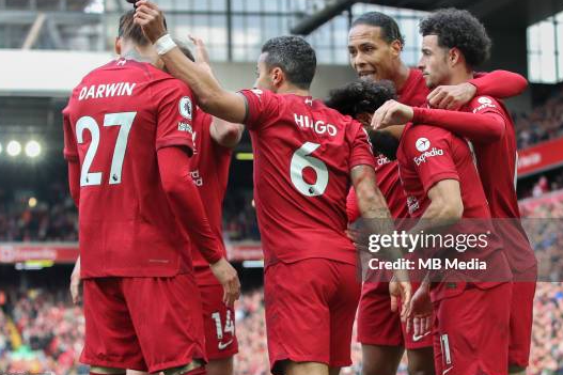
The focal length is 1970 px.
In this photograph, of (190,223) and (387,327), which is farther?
(387,327)

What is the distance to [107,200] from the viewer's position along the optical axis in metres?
9.33

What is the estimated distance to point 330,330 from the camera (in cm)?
981

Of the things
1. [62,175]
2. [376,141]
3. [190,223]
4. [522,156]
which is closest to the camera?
[190,223]

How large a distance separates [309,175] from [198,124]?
2290 mm

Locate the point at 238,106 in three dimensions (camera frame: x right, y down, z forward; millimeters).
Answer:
(-200, -381, 9234)

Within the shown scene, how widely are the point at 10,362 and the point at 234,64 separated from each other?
39.0 ft

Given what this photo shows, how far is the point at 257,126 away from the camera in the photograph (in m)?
9.58

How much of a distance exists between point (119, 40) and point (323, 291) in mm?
1683

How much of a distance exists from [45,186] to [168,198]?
6313 cm

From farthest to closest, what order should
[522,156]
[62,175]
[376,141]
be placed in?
[62,175], [522,156], [376,141]

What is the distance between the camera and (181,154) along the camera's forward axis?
29.8 ft

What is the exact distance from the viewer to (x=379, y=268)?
10.6m

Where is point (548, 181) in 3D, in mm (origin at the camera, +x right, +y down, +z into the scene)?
(7890, -189, 58096)

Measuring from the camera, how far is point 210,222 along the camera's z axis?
11677mm

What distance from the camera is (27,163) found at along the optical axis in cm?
6963

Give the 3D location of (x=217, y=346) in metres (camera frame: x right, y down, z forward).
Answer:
(-0.38, 0.95, 11.71)

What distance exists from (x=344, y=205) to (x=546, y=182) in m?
47.6

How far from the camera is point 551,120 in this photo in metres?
57.2

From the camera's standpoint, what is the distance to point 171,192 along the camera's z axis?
8.94 m

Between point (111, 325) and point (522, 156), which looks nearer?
point (111, 325)

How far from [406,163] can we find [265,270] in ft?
2.91

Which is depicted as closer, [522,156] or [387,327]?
[387,327]
